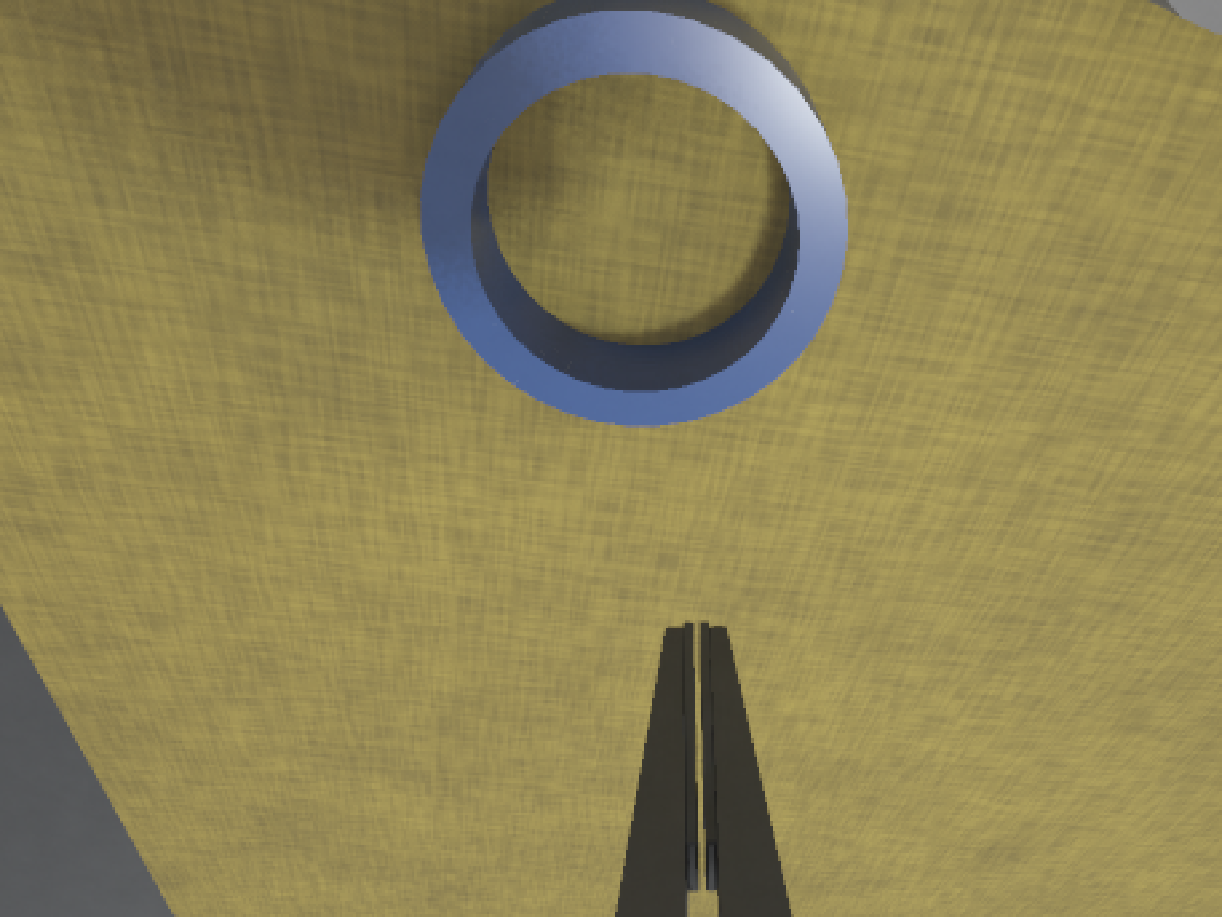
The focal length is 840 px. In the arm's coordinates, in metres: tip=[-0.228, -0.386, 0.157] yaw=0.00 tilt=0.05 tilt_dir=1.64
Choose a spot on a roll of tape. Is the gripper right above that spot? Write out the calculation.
Roll of tape: pixel (586, 359)
Where the gripper would land: (688, 267)
Offset right in the picture ≈ -0.028 m
Offset up in the picture ≈ -0.020 m
Picture right, in the arm's axes = (cos(yaw), sin(yaw)) = (cos(0.00), sin(0.00)) = (1.000, 0.000)
Picture up, in the arm's axes = (-sin(yaw), cos(yaw)) = (0.000, 1.000)
Move = offset right × picture right + offset up × picture up = -0.028 × (1.000, 0.000) + (-0.020) × (0.000, 1.000) = (-0.028, -0.020) m
New position = tip + move = (-0.228, -0.386) + (-0.028, -0.020) = (-0.256, -0.406) m
Distance to move = √((-0.028)² + (-0.020)²) = 0.034 m
Lined up (within 0.02 m)? 0.034 ≥ 0.02, so no
